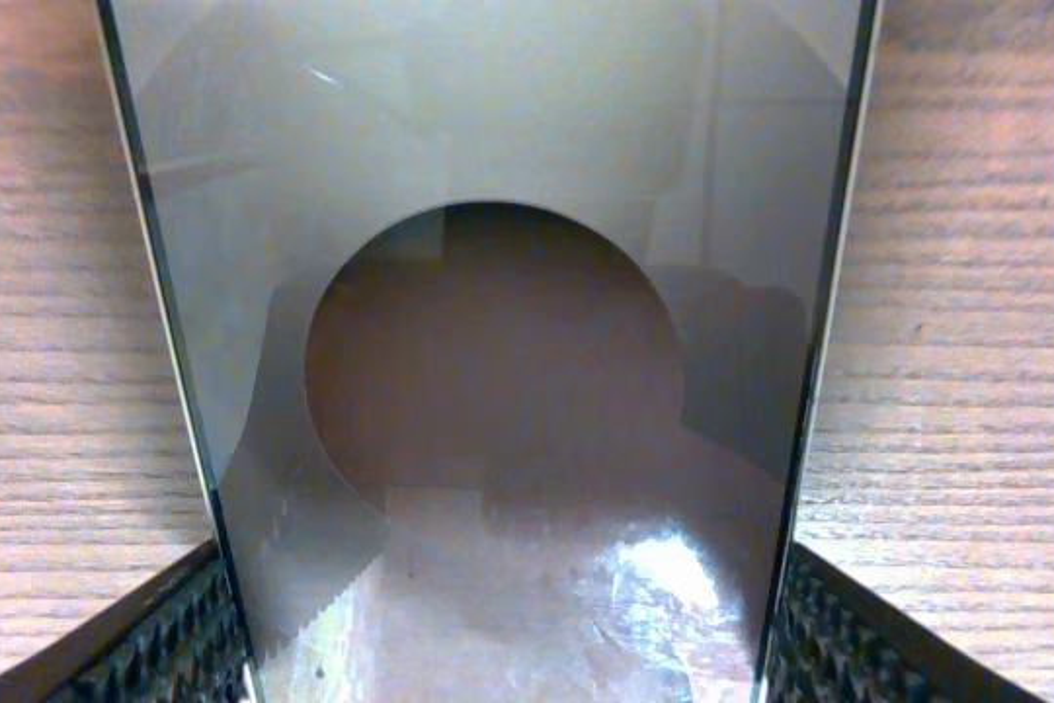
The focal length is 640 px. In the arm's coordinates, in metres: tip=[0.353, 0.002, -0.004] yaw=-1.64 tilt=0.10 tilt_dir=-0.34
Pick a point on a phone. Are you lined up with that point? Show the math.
Phone: at (496, 198)
Spot straight below the gripper: (514, 576)
Error right in the picture ≈ -0.002 m
Error up in the picture ≈ 0.056 m
Picture right, in the arm's axes = (cos(yaw), sin(yaw)) = (cos(-1.64), sin(-1.64)) = (-0.069, -0.998)
Picture up, in the arm's axes = (-sin(yaw), cos(yaw)) = (0.998, -0.069)
Move = error right * picture right + error up * picture up = -0.002 * (-0.069, -0.998) + 0.056 * (0.998, -0.069) = (0.056, -0.002) m
Goal = tip + move = (0.353, 0.002) + (0.056, -0.002) = (0.409, 0.000) m
Distance to move = sqrt(0.056^2 + (-0.002)^2) = 0.056 m
Lined up (within 0.02 m)? 0.056 >= 0.02, so no
